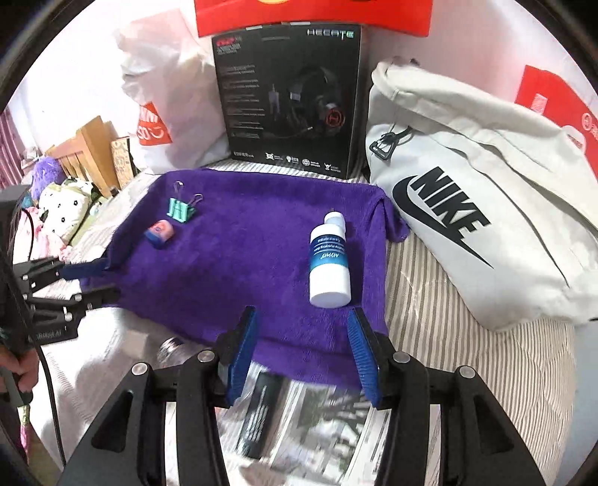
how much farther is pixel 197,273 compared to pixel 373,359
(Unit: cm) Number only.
16.2
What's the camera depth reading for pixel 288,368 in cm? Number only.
16.3
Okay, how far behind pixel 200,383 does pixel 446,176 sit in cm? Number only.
12.8
